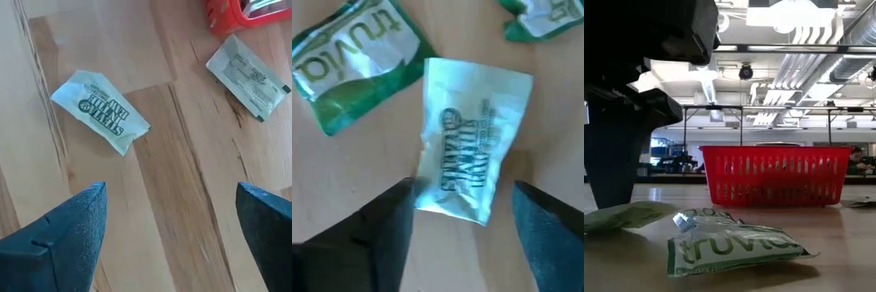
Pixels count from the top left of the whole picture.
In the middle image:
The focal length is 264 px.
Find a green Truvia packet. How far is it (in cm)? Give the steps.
Pixel: (348, 66)
Endpoints: (302, 94), (411, 21)
Span in the image = √((411 − 302)² + (94 − 21)²) = 131 px
Physical span ≈ 4.9 cm
Depth = focal length × physical span / span in the image = 264 × 4.9 / 131 = 9.9 cm
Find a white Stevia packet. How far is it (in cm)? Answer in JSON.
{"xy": [471, 142], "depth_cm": 10.5}
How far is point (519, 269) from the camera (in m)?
0.118
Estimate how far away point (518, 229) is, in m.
0.100
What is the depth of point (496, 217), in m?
0.113
